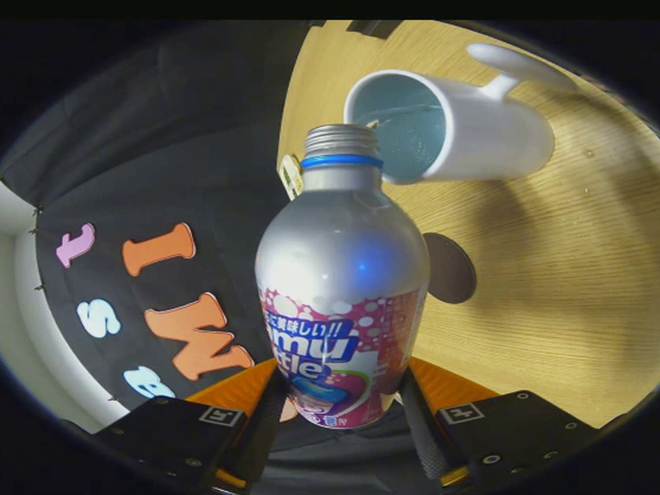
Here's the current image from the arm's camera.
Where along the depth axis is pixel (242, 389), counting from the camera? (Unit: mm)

90 millimeters

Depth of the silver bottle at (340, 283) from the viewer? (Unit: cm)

7.3 centimeters

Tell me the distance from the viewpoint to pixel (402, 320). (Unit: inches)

3.3 inches

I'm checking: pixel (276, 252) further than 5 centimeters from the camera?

yes

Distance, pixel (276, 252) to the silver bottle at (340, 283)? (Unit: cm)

2.4 centimeters

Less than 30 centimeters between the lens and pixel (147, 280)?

no

